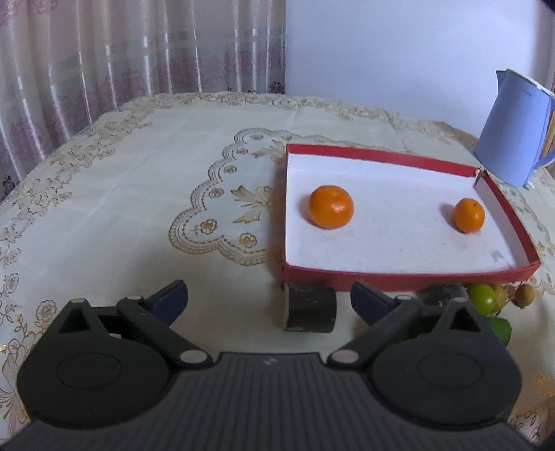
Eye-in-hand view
Operator: Determine the vector, in centimeters, from the camera's origin to the dark cylindrical fruit chunk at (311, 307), with components along x right, y up, z backward.
Robot: (2.7, -5.6, -15.7)
